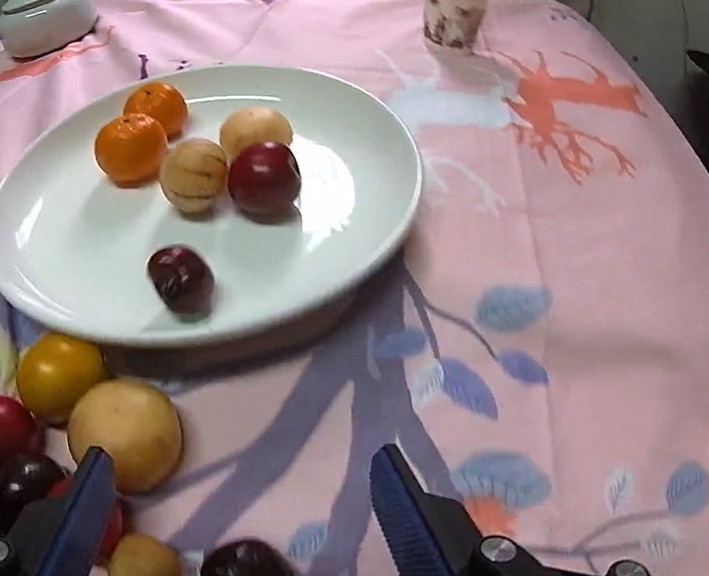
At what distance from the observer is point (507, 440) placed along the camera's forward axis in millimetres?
194

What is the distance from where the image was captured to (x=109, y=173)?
26.9 cm

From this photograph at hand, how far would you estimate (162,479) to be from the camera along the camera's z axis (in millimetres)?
172

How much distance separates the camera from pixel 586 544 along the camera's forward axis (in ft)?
0.525

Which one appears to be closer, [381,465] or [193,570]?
[381,465]

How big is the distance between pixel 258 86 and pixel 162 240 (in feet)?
0.508

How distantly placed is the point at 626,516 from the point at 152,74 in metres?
0.478

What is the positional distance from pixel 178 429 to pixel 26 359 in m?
0.076

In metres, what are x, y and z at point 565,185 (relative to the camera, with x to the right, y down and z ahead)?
(0.147, -0.071, 0.307)

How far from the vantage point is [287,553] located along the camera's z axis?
15.9cm

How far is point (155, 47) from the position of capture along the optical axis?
17.74 inches

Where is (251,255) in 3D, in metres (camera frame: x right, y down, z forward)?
(-0.053, -0.017, 0.247)

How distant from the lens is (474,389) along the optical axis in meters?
0.211

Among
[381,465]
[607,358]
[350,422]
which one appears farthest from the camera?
[607,358]

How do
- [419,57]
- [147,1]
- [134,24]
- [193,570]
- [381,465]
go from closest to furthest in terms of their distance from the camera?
[381,465] < [193,570] < [419,57] < [134,24] < [147,1]

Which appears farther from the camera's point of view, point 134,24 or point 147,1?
point 147,1

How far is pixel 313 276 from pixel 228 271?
0.143 ft

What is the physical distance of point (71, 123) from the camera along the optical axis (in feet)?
0.965

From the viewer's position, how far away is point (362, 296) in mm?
243

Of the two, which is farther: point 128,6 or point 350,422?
point 128,6

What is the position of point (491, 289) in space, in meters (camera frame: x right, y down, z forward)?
(0.071, 0.000, 0.245)

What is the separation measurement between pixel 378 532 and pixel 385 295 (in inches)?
4.57

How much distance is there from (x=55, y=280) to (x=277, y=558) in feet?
0.616
